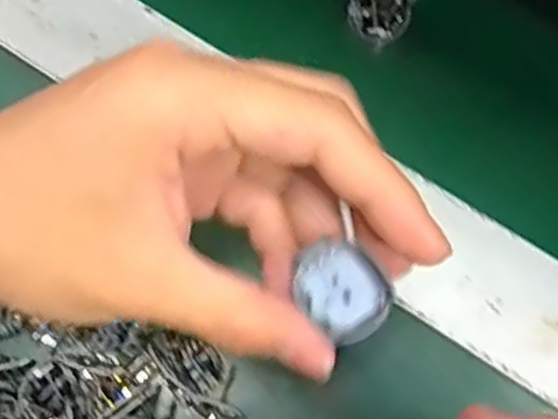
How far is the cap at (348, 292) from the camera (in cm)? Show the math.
Edge pixels: (304, 248), (375, 332)
Actual size: about 3.0 cm
Size in the image = sqrt((375 - 304)^2 + (332 - 248)^2) = 110 px
Focal length: about 750 px
Depth = focal length * actual size / size in the image = 750 * 3.0 / 110 = 20.5 cm
